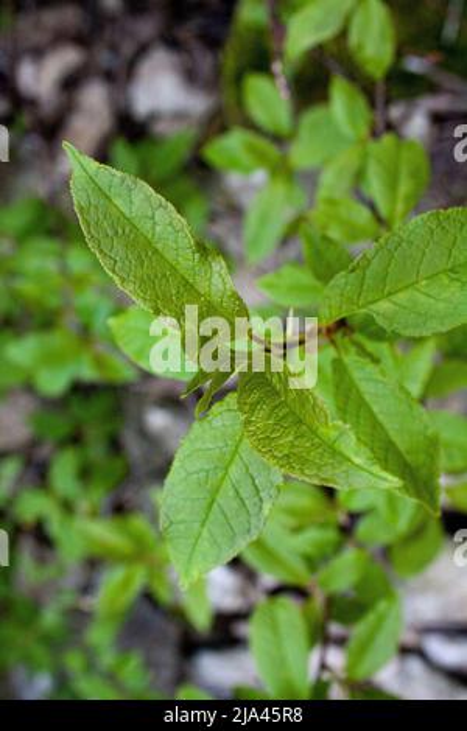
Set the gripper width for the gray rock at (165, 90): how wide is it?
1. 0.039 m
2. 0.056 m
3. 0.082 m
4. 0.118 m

2. 0.056 m

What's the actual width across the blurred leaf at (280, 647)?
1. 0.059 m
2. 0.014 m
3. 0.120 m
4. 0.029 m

4. 0.029 m

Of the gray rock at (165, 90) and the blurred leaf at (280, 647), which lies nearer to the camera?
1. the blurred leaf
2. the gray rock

1. the blurred leaf

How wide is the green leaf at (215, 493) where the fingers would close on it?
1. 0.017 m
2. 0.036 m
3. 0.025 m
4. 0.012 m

2. 0.036 m

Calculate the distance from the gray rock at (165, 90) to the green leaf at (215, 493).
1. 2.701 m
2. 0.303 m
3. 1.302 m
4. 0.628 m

4. 0.628 m

